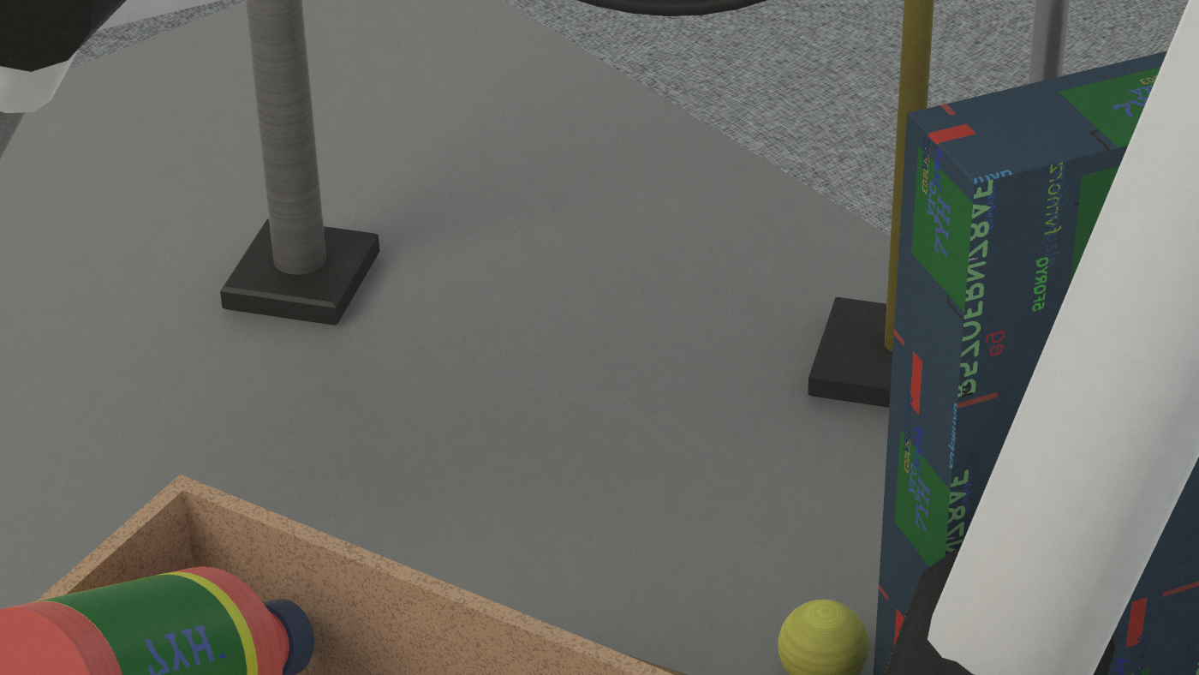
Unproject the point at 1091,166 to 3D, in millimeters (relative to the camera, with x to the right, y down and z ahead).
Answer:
(180, -63, 981)

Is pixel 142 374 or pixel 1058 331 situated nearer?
pixel 1058 331

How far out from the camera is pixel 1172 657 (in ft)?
3.816

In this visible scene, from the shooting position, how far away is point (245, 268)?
4.675 ft

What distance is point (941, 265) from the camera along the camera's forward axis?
1007 millimetres

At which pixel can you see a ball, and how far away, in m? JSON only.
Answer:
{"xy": [823, 640], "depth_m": 1.156}

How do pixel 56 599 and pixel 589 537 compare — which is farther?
pixel 589 537

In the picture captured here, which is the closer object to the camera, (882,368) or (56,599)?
(56,599)

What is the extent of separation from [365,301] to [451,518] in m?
0.188

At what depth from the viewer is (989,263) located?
0.989 m

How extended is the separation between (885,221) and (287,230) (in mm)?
1774

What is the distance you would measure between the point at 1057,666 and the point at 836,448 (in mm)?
361

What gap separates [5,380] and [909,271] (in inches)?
21.46

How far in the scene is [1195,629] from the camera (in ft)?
3.800

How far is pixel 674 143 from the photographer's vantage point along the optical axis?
1.545m

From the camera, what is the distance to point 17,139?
1.561 m

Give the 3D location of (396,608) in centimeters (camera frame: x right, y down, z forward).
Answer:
(-7.6, 10.1, 99.8)

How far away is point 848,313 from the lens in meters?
1.383
